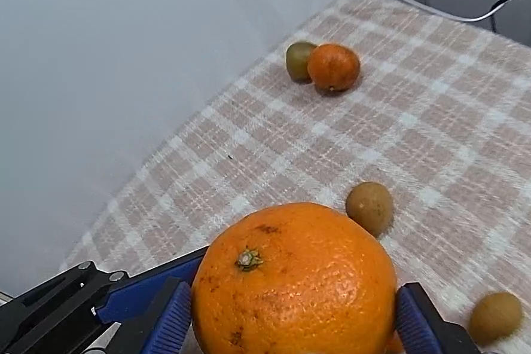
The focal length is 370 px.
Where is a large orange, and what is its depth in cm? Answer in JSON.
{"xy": [292, 282], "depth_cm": 10.3}
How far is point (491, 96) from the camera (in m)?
0.222
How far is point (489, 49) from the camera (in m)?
0.241
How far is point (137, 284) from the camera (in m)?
0.135
